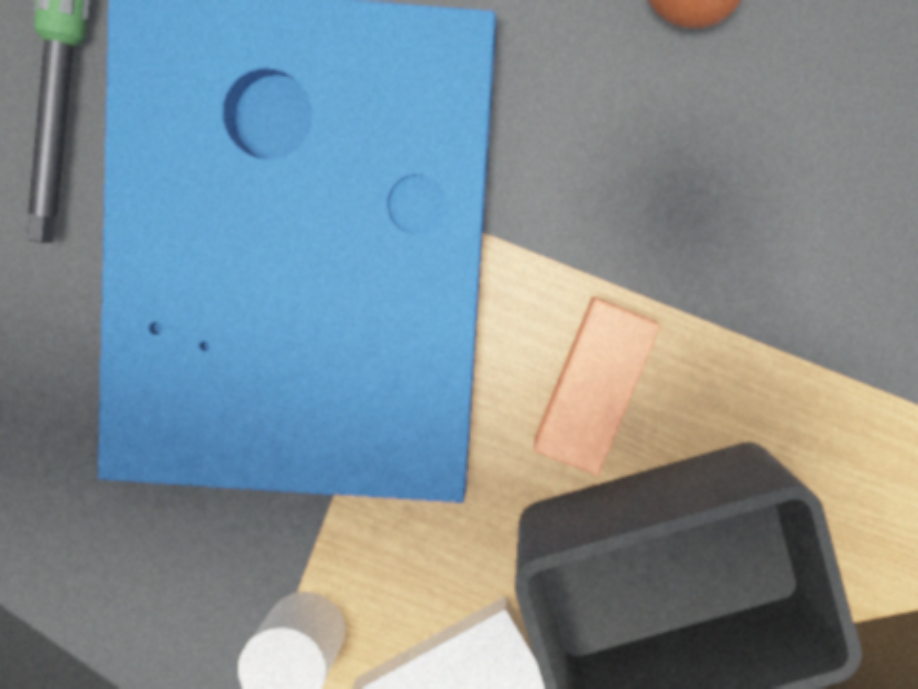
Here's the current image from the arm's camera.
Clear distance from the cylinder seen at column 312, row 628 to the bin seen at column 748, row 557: 79 mm
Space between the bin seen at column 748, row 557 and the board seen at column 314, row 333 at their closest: 24 mm
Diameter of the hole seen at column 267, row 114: 33 mm
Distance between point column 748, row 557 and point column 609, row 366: 102 mm
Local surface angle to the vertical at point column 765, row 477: 0°
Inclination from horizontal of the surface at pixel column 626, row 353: 0°
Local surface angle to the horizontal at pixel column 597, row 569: 0°
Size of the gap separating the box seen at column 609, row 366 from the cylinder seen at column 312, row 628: 106 mm
